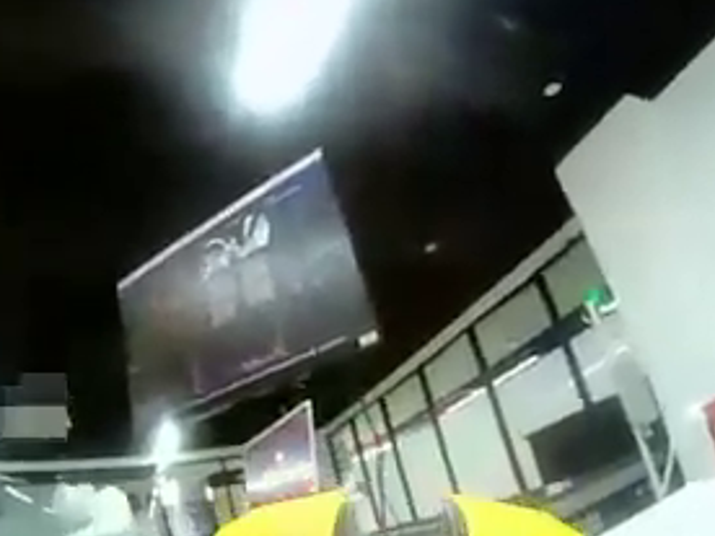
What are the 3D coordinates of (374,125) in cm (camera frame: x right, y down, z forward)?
(7.7, -69.1, 261.0)

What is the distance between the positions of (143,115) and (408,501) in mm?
4806

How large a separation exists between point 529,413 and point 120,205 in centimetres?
353.5

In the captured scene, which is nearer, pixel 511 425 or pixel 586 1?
pixel 586 1

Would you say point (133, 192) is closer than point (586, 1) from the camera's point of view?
No

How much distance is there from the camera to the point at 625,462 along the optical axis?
8.358 feet

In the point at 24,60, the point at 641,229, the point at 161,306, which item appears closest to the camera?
the point at 161,306

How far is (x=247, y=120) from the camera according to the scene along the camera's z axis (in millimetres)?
2393

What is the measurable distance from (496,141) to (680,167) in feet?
3.370

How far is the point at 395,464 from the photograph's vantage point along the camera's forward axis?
5705 mm

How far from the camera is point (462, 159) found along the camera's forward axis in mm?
2977

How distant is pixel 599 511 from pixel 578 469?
4.166ft

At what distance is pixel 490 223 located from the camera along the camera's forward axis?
3.628m

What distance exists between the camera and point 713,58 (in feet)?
7.641

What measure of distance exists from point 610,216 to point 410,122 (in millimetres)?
1258

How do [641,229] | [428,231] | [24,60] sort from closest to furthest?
1. [24,60]
2. [641,229]
3. [428,231]

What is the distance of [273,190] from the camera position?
3.166 ft

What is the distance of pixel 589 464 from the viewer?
11.005ft

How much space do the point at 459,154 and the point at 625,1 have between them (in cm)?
122.7

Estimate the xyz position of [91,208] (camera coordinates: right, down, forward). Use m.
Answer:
(-1.381, -0.292, 2.602)

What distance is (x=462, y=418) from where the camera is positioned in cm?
514.1

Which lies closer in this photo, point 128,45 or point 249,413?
point 128,45

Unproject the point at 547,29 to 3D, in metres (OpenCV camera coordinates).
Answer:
(0.865, -1.096, 2.247)
